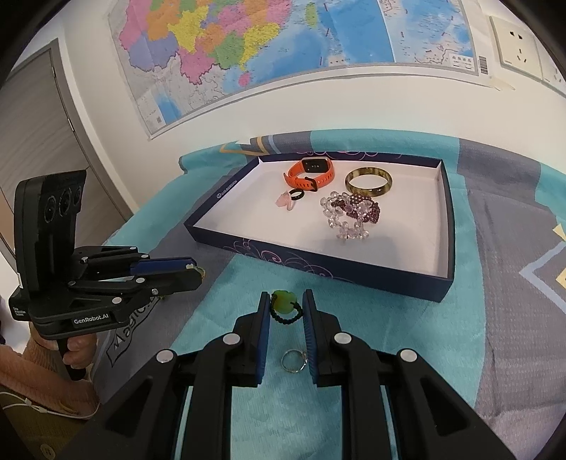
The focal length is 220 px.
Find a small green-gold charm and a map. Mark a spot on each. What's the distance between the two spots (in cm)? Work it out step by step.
Small green-gold charm: pixel (283, 302), depth ≈ 12.6 cm
Map: pixel (177, 72), depth ≈ 36.4 cm
Offset in the image plane ≈ 53.6 cm
Depth offset = 36.4 - 12.6 = 23.8 cm
Distance = √(offset in the image plane² + depth offset²) = √(53.6² + 23.8²) = 58.6 cm
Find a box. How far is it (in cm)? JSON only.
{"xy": [405, 256], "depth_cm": 17.1}
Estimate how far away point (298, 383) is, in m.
0.127
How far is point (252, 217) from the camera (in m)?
0.279
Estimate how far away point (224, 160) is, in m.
0.485
